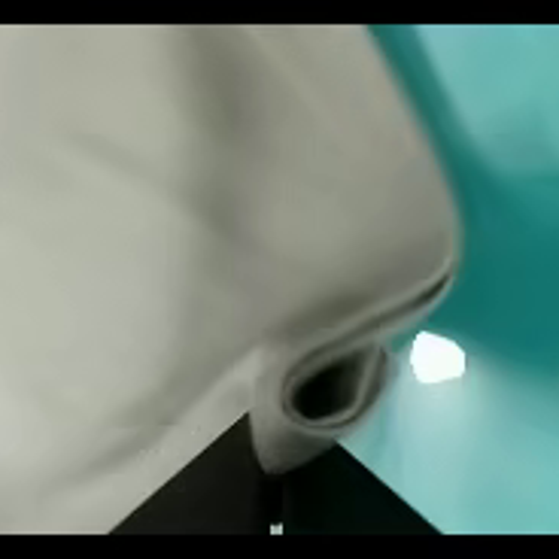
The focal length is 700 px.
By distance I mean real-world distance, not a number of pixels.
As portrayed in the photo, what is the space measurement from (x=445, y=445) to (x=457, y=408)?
0.013m

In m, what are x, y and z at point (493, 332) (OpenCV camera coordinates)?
(0.054, 0.014, 0.179)

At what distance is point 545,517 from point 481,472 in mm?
20

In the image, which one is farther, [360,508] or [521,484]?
[521,484]

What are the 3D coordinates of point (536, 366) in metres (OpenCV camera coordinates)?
(0.064, 0.022, 0.177)

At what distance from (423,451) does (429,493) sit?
0.014 m

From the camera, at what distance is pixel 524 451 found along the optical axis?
187mm

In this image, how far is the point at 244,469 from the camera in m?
0.125

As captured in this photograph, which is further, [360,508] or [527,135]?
[527,135]

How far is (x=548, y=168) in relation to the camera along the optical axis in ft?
0.524

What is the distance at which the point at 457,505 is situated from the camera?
200 millimetres

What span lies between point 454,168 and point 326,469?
0.266ft

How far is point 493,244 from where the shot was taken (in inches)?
6.72

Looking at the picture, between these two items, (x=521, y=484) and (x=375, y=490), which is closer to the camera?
(x=375, y=490)

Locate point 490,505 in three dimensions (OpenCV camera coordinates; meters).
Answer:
(0.059, 0.063, 0.196)

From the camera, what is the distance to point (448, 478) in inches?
7.82

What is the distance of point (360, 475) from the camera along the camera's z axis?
0.122m

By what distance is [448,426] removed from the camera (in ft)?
0.634

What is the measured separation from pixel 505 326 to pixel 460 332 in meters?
0.011

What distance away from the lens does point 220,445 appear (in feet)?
0.446

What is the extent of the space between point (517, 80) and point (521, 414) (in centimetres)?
8.3
